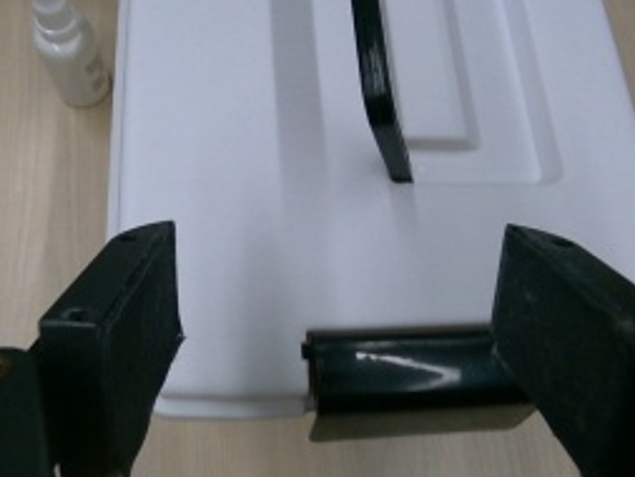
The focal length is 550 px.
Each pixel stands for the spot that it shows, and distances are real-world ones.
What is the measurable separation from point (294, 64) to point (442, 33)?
57mm

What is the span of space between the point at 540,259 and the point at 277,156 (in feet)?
0.313

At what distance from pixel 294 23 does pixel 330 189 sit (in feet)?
0.198

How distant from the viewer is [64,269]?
286 millimetres

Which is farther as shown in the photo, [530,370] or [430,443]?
[430,443]

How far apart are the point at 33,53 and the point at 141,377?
0.309m

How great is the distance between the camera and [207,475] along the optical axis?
271mm

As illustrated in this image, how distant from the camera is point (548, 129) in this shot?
0.188 m

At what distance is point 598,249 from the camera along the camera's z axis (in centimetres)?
17.8

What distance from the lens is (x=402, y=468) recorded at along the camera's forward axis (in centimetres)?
28.9

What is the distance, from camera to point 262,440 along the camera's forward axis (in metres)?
0.280

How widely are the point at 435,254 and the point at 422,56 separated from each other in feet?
0.236

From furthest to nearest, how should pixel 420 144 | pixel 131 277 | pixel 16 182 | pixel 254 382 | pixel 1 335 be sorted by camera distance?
1. pixel 16 182
2. pixel 1 335
3. pixel 420 144
4. pixel 254 382
5. pixel 131 277

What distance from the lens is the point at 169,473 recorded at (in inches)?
10.57

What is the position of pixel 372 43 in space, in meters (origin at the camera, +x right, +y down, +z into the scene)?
(0.014, -0.049, 0.136)

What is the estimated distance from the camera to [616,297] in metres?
0.076

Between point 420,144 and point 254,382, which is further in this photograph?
point 420,144

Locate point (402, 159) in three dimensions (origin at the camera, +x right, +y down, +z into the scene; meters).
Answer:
(0.024, -0.023, 0.157)

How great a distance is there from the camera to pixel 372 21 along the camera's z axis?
0.137 metres

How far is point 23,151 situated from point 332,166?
0.218 meters

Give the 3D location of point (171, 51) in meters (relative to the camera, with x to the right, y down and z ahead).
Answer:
(-0.047, -0.060, 0.170)

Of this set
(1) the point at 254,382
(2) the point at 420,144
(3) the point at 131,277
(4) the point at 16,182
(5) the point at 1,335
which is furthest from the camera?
(4) the point at 16,182

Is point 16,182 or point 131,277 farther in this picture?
point 16,182
